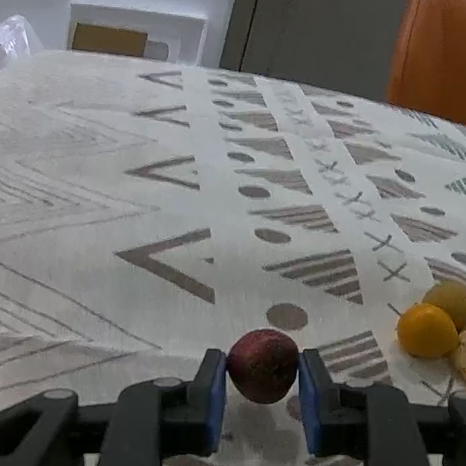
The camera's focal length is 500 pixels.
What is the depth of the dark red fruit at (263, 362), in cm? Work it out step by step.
Real size ≈ 2.4 cm
Opposite edges: (244, 397), (281, 332)
Apparent size = √((281 − 244)² + (397 − 332)²) = 75 px
Depth = focal length × real size ÷ apparent size = 500 × 2.4 ÷ 75 = 16.0 cm
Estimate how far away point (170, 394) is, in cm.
10.3
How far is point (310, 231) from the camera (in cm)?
26.1
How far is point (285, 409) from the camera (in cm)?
17.5
